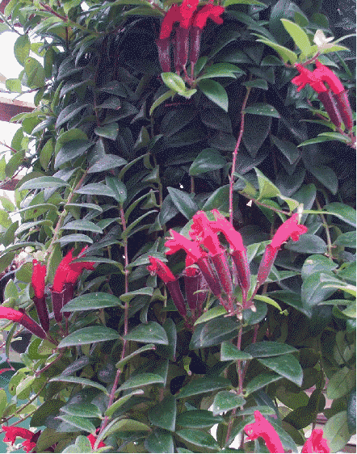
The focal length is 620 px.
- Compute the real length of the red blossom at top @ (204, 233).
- 1.2 inches
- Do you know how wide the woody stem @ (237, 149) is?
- 0.1 inches
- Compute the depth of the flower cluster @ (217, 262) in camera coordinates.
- 17.0 inches
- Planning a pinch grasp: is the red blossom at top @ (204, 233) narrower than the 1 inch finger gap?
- yes
